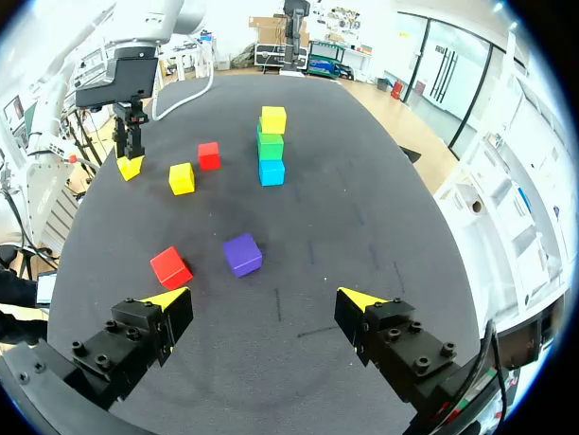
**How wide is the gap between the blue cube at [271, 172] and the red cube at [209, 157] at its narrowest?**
About 0.064m.

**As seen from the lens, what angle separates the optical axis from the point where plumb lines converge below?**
About 36°.

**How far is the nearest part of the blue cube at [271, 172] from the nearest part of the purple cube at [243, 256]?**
About 0.096m.

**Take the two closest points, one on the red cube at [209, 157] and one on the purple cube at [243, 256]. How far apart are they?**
About 0.140m.

